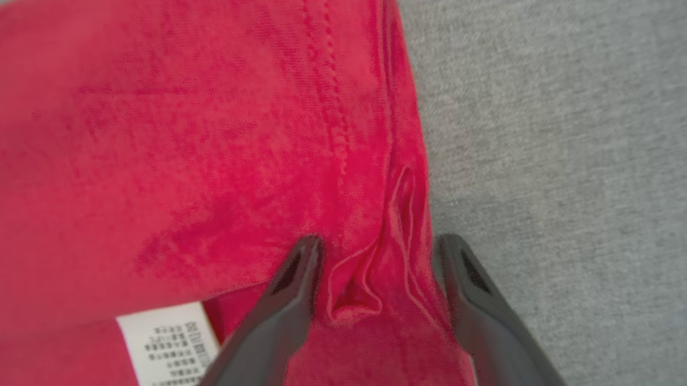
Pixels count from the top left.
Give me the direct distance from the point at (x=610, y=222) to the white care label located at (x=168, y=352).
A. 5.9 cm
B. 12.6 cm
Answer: B. 12.6 cm
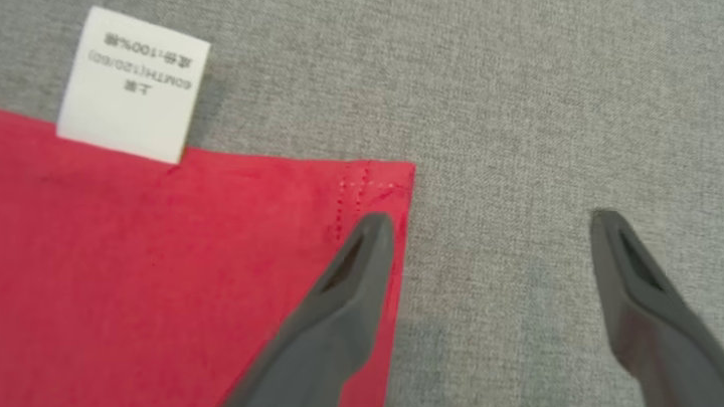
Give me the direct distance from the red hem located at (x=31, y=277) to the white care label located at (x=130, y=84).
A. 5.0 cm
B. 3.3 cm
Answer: A. 5.0 cm
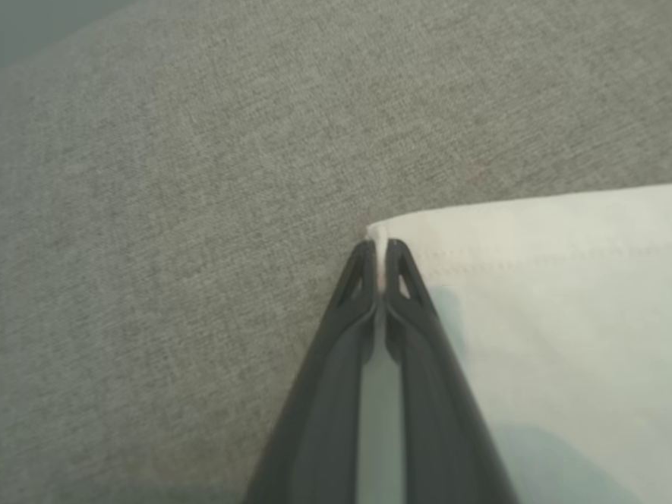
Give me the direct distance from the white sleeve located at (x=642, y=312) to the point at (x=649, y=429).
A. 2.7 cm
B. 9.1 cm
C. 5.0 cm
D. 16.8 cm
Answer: A. 2.7 cm
